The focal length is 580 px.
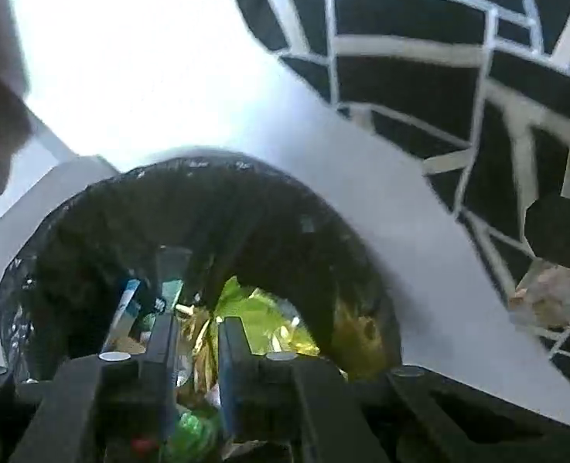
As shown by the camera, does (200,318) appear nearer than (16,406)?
No

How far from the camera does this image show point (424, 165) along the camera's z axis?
0.30 m

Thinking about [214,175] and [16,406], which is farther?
[214,175]

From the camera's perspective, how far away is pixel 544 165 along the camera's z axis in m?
0.24

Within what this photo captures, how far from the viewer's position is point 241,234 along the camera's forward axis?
52.0 cm

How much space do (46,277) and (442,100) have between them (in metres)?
0.31

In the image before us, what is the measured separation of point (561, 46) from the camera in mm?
222

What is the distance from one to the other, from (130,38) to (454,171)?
314mm

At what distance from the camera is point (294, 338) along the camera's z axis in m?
0.54

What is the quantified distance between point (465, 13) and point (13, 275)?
1.125 feet

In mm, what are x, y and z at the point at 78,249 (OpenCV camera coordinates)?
(-166, 16, 448)

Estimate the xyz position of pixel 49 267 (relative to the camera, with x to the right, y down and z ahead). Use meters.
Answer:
(-0.178, 0.029, 0.414)

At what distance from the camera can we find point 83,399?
0.08 meters

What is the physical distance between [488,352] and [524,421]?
395 millimetres

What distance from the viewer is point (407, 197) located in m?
0.39

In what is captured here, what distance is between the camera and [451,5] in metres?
0.21

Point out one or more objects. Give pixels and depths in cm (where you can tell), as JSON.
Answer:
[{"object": "crinkly gold wrapper", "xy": [203, 335]}, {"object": "pale floor", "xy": [121, 37], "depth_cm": 47.7}, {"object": "trash bin", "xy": [199, 199], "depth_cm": 49.4}]

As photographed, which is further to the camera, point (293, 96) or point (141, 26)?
point (141, 26)
